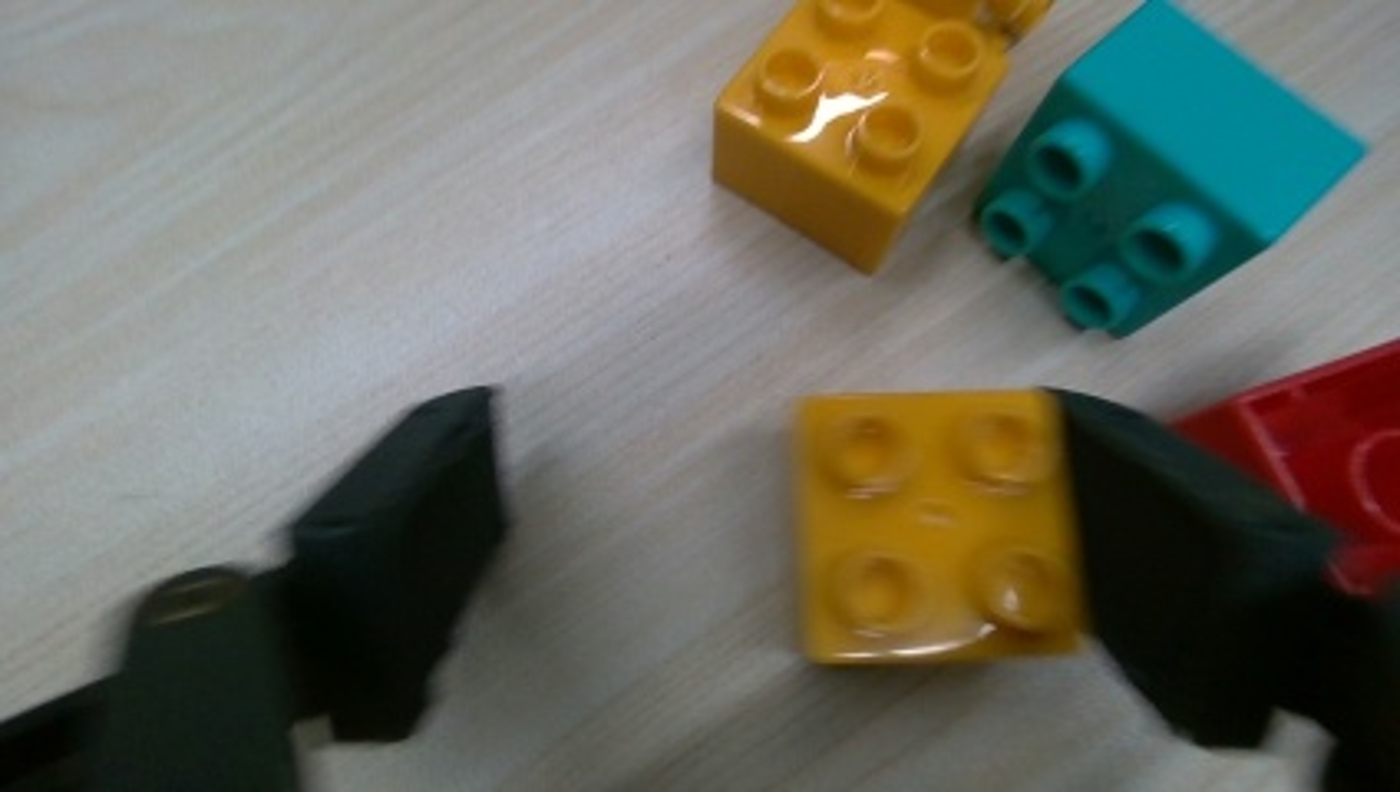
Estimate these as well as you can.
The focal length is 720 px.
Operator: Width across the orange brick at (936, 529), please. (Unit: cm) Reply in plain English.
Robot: The real-world width of the orange brick at (936, 529) is close to 3 cm.
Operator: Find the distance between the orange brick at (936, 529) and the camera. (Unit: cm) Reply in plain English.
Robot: The z-distance from the camera to the orange brick at (936, 529) is 9 cm.
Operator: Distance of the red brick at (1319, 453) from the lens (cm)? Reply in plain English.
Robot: The camera sees the red brick at (1319, 453) at a depth of 9 cm.
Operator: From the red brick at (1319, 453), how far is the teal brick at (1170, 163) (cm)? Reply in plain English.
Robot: The distance of the red brick at (1319, 453) from the teal brick at (1170, 163) is about 4 cm.
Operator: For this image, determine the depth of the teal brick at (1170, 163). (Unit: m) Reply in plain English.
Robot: The z-distance from the camera to the teal brick at (1170, 163) is 0.08 m.
